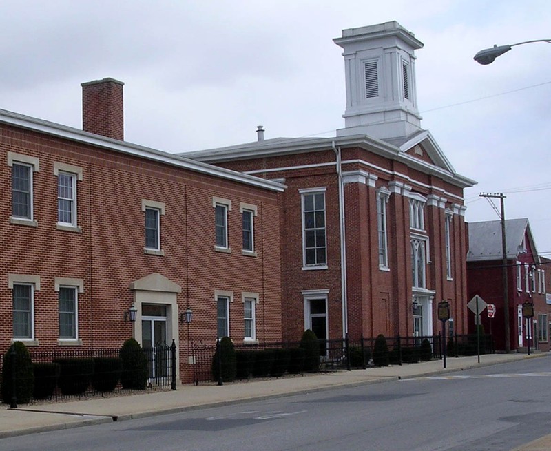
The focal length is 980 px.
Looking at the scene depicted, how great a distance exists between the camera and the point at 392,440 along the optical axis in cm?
1488

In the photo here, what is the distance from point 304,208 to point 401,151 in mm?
6016

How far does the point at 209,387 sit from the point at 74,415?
936 centimetres

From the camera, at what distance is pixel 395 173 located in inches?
1882

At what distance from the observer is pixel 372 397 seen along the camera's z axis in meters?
24.7

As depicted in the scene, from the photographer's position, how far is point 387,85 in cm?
5144

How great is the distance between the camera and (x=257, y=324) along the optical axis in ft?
123

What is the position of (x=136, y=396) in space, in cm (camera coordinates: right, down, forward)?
(-370, 457, 2606)

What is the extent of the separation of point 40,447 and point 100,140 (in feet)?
49.5

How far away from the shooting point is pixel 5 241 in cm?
2598

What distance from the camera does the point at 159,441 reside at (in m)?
15.8

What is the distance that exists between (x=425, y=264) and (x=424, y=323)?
10.4 feet

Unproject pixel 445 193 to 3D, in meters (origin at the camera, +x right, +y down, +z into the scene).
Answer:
(9.58, -1.83, 55.12)

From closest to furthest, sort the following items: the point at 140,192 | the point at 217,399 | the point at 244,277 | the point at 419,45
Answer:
1. the point at 217,399
2. the point at 140,192
3. the point at 244,277
4. the point at 419,45

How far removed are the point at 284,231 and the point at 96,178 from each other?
17.6 meters

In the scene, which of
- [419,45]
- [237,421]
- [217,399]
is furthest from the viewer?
[419,45]

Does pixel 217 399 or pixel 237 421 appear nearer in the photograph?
pixel 237 421

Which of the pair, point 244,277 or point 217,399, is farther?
point 244,277

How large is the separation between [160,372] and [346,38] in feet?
90.0

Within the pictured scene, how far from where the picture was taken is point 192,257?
1334 inches

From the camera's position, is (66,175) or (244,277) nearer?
(66,175)

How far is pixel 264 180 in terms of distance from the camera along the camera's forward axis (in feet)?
126

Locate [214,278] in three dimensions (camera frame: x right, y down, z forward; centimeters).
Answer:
(-219, 190, 3503)
